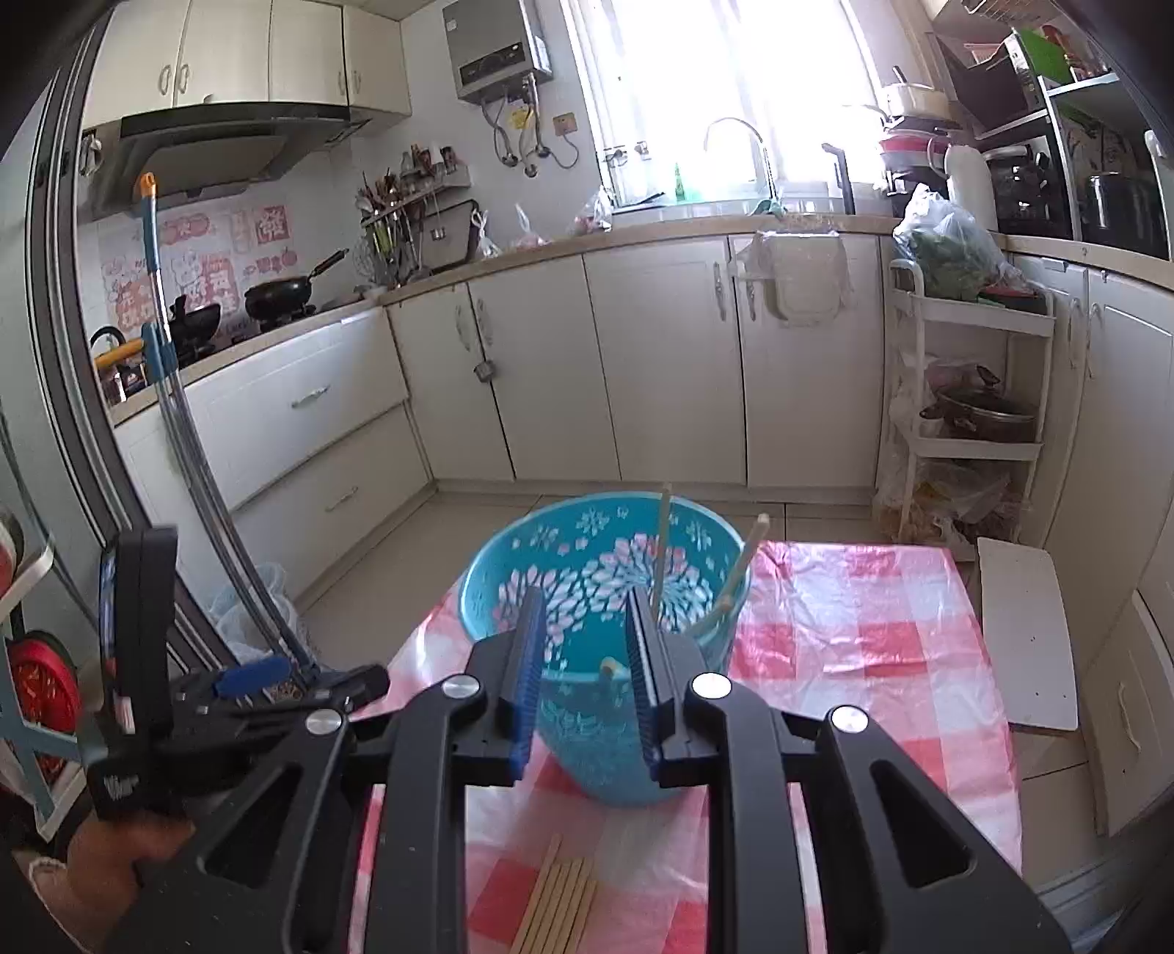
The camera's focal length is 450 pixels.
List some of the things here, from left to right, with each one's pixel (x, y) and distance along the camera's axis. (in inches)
1. black frying pan: [268, 301]; 44.3 in
2. clear plastic bag: [486, 249]; 49.1 in
3. blue plastic basket: [585, 554]; 10.6 in
4. clear plastic bag: [595, 216]; 49.0 in
5. white towel: [807, 274]; 29.8 in
6. white rolling cart: [906, 289]; 26.1 in

